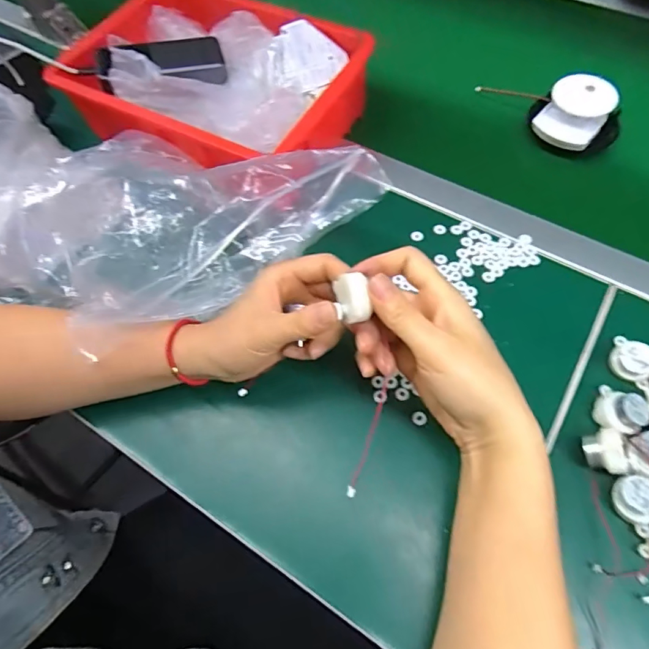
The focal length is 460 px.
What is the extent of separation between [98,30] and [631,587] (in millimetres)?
689

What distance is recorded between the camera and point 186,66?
481 mm

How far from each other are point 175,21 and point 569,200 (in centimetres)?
51.8

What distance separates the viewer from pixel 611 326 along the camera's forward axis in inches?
15.62

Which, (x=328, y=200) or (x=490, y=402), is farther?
(x=328, y=200)

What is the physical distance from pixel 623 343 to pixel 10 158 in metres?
0.565

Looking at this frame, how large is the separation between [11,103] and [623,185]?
0.647 metres

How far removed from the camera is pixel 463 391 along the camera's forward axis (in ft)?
0.860

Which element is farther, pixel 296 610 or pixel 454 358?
pixel 296 610

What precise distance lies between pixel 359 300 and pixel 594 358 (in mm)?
232

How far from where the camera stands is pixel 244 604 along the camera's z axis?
46.8 cm

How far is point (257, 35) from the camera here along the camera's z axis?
50.1 cm

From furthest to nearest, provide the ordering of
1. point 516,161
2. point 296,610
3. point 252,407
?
point 516,161, point 296,610, point 252,407

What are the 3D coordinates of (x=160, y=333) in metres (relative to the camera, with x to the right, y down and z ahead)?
(-0.125, 0.006, 0.365)

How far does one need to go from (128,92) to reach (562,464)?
51.2 centimetres

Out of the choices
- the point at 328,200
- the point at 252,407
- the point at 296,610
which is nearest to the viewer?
the point at 328,200

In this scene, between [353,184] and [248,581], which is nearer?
[353,184]

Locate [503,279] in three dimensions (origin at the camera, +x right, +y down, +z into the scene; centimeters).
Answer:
(17.0, -4.3, 42.7)

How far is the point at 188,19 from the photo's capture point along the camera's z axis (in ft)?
1.772

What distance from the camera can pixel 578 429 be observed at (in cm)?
36.4

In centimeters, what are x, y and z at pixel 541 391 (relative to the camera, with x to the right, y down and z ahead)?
(18.2, 5.6, 38.2)

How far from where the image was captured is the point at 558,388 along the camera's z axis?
15.02 inches

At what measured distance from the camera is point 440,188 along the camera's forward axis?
482 mm
